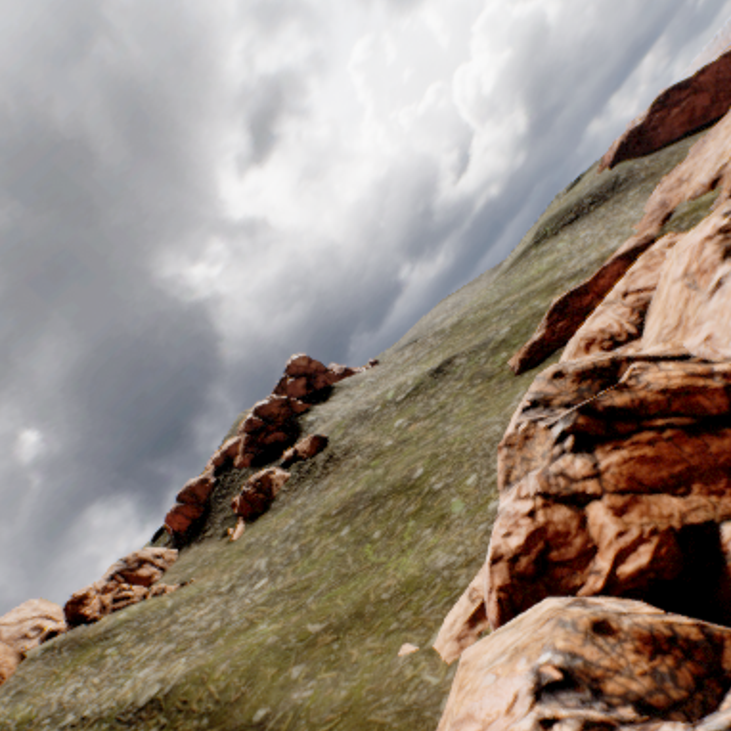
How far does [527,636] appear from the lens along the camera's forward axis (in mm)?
14894

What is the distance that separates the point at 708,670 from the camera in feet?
42.2

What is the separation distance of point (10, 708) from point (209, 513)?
28761mm

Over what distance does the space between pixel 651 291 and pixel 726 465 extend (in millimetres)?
24535

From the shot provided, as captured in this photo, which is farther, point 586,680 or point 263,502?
point 263,502

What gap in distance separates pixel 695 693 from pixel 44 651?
196 ft

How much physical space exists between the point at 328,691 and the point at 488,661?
15.1 m

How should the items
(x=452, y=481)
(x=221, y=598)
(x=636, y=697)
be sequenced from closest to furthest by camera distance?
(x=636, y=697) < (x=452, y=481) < (x=221, y=598)

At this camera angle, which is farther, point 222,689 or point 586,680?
point 222,689

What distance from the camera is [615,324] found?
39.5 meters

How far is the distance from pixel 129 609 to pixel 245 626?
21384mm

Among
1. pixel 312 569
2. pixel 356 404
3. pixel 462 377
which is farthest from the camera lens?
pixel 356 404

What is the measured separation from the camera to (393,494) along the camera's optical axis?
45.0 meters

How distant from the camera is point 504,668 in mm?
14435

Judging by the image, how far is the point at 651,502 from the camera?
2026 cm

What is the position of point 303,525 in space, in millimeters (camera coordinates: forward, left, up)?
(52301, 5275, -14121)

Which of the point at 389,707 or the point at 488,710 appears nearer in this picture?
the point at 488,710

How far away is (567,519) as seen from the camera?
21.8 meters

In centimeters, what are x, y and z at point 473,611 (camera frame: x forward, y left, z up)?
(2592, -489, -1111)

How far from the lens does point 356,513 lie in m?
46.8

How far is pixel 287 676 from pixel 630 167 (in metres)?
76.6

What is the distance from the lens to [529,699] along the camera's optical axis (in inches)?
489

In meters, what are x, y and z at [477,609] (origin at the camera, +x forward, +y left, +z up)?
(25.80, -5.04, -10.98)
